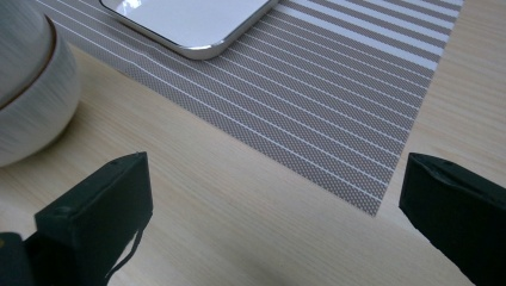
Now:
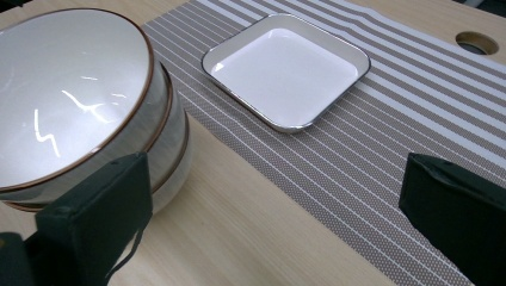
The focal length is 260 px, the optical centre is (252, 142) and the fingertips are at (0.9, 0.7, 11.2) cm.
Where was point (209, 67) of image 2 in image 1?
[113, 3]
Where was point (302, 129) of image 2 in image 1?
[217, 53]
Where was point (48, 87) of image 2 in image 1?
out of view
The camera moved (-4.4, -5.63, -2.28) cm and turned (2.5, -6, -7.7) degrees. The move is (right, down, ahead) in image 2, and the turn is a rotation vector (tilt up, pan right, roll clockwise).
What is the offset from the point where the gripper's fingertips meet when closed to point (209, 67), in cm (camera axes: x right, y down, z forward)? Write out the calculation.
Match in image 1: (113, 3)
Lens distortion: small
Corrected for the turn = (113, 3) rotated by (-2.5, 6, 7.7) degrees = (166, 9)
Parallax in y = 9 - 67 = -58 px
Pixels from centre = 9 - 142 = -133 px
Depth = (focal length * move down - pixels from centre * move ahead) / parallax = (260 * (-5.63) - (-133) * (-2.28)) / (-58) = (-1463.8 - 303.24) / (-58) = -1767.04 / (-58) = 30.5 cm
Right of the camera = (x - centre x) * depth / focal length = (209 - 252) * 30.5 / 260 = -5.0 cm
Down from the camera = (y - centre y) * depth / focal length = (67 - 142) * 30.5 / 260 = -8.8 cm
Offset = (right, down, depth) - fingertips = (-5.0, -8.8, 30.5) - (0.9, 0.7, 11.2) = (-5.9, -9.5, 19.3) cm
Is that point where the fingertips would close? no
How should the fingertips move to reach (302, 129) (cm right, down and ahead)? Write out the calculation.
Match in image 1: (217, 53)
Lens distortion: small
Corrected for the turn = (217, 53) rotated by (-2.5, 6, 7.7) degrees = (256, 64)
Parallax in y = 64 - 129 = -65 px
Pixels from centre = 64 - 142 = -78 px
Depth = (focal length * move down - pixels from centre * move ahead) / parallax = (260 * (-5.63) - (-78) * (-2.28)) / (-65) = (-1463.8 - 177.84) / (-65) = -1641.64 / (-65) = 25.3 cm
Right of the camera = (x - centre x) * depth / focal length = (302 - 252) * 25.3 / 260 = 4.9 cm
Down from the camera = (y - centre y) * depth / focal length = (129 - 142) * 25.3 / 260 = -1.3 cm
Offset = (right, down, depth) - fingertips = (4.9, -1.3, 25.3) - (0.9, 0.7, 11.2) = (4.0, -2.0, 14.1) cm
Is that point where the fingertips would close? no
